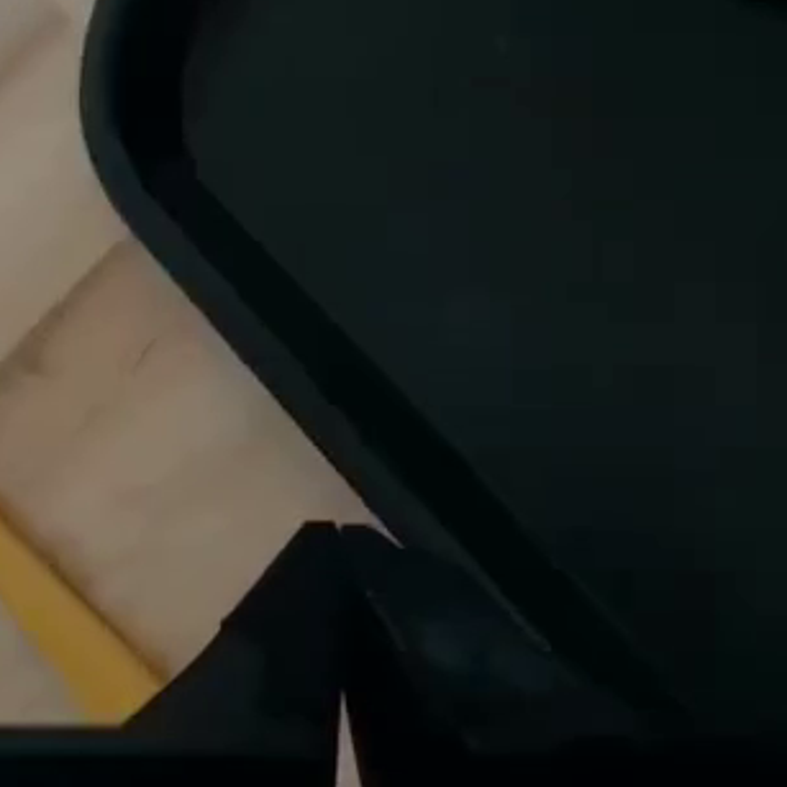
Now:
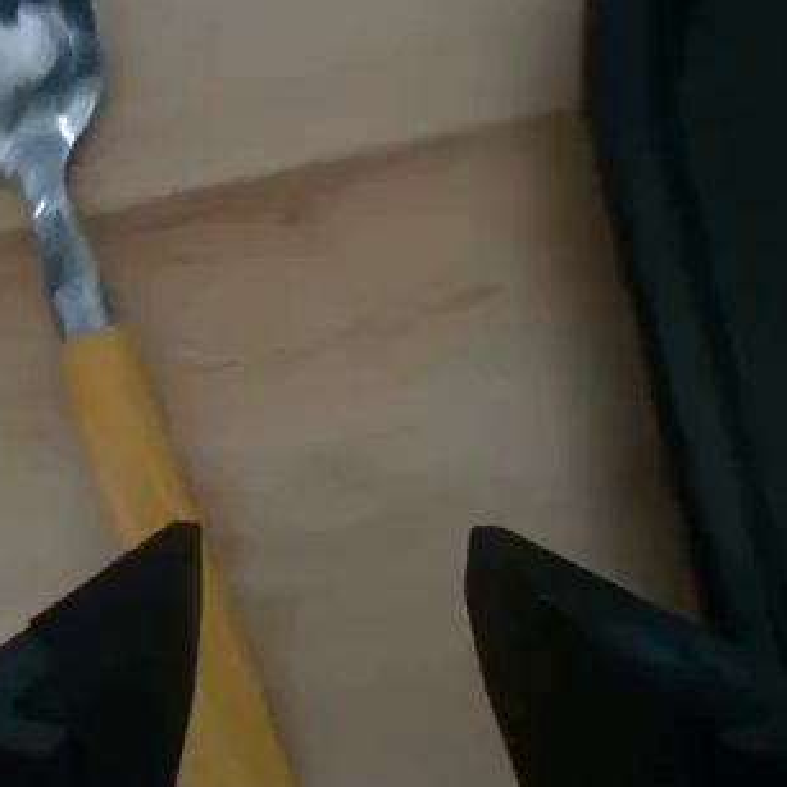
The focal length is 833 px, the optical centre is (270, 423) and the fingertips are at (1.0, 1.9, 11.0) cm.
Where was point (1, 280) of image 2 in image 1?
out of view
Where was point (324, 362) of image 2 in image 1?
[85, 439]
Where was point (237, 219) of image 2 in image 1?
[4, 387]
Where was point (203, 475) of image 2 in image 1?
[51, 545]
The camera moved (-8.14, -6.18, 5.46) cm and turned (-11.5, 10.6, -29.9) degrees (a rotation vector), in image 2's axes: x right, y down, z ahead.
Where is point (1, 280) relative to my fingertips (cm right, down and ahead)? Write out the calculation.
Same point in image 1: out of view, so can't triangulate
Estimated depth: about 15.4 cm
Right of the camera = (x - centre x) * depth / focal length = (1 - 270) * 15.4 / 833 = -5.0 cm
Down from the camera = (y - centre y) * depth / focal length = (280 - 423) * 15.4 / 833 = -2.6 cm
From the fingertips = (right, down, depth) - fingertips = (-5.0, -2.6, 15.4) - (1.0, 1.9, 11.0) = (-6.0, -4.5, 4.4) cm
Would closing now pinch that exact spot? no
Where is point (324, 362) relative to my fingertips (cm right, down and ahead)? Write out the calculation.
Same point in image 1: (85, 439)
Lens distortion: small
Corrected for the turn = (85, 439) rotated by (11.5, -10.6, 29.9) degrees = (-23, 127)
Shift in x = -23 - 324 = -347 px
Pixels from centre = -23 - 270 = -293 px
Depth = (focal length * move right - pixels from centre * move ahead) / shift = (833 * (-8.14) - (-293) * 5.46) / (-347) = (-6780.62 - (-1599.78)) / (-347) = -5180.84 / (-347) = 14.9 cm
Right of the camera = (x - centre x) * depth / focal length = (324 - 270) * 14.9 / 833 = 1.0 cm
Down from the camera = (y - centre y) * depth / focal length = (362 - 423) * 14.9 / 833 = -1.1 cm
From the fingertips = (right, down, depth) - fingertips = (1.0, -1.1, 14.9) - (1.0, 1.9, 11.0) = (0.0, -3.0, 3.9) cm
Would closing now pinch that exact spot? no
